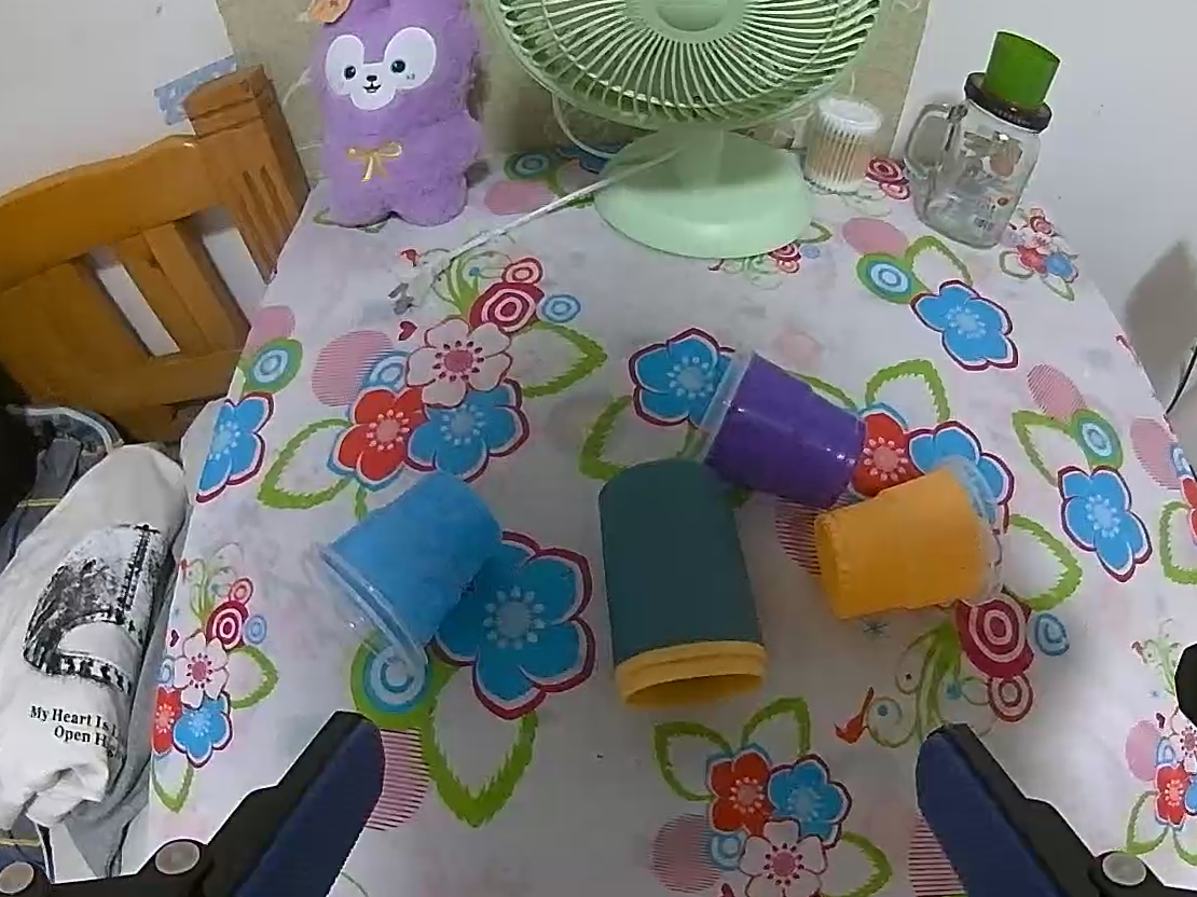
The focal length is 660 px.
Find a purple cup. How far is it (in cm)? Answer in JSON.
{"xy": [774, 438], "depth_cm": 31.7}
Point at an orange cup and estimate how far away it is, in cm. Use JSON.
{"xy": [918, 544], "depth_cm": 28.8}
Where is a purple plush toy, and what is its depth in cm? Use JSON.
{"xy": [402, 141], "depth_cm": 40.7}
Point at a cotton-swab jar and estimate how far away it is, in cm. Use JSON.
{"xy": [840, 132], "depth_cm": 45.2}
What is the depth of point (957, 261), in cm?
47.0
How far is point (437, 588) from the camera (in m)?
0.291
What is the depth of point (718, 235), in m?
0.452
